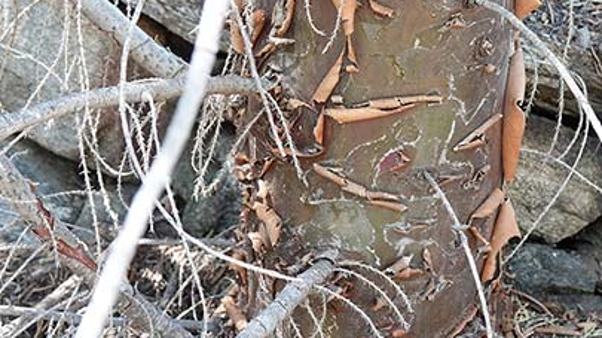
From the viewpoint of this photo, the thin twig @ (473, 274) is 1.52 metres away.
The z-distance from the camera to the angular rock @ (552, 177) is 2.03 metres.
